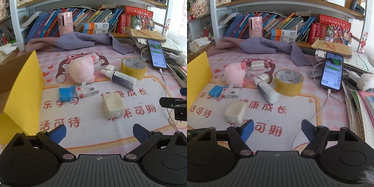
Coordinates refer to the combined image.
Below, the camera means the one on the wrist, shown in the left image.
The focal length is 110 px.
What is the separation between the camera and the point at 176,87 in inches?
12.37

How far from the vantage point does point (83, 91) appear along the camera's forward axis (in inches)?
11.09

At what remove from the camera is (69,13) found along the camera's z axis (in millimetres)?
457

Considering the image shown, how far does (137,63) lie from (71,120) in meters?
0.304

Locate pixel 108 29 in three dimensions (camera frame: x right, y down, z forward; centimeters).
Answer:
(9.4, -42.5, 61.1)

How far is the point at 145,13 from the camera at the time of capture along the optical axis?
52.6 cm

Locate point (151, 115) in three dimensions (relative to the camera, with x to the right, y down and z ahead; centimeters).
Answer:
(14.8, 5.5, 24.1)

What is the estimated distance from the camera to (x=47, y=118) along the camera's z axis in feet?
0.798

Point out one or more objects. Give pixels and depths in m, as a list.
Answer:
- pink cartoon desk mat [85,138]: 0.208 m
- yellow-sided cardboard box [23,92]: 0.188 m
- pale cream rectangular block [113,105]: 0.231 m
- white-capped dark spray bottle [121,78]: 0.300 m
- fluffy pink plush toy [81,72]: 0.280 m

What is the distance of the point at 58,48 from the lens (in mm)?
505

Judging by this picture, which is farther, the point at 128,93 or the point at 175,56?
the point at 175,56

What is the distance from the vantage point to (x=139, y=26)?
54.0 centimetres

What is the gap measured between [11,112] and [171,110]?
37.1 centimetres

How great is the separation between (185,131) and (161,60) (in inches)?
12.37

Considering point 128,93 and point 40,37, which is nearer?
point 128,93

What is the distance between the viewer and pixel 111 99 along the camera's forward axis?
0.795 feet

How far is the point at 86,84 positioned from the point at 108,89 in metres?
0.068

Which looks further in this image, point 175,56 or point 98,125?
point 175,56
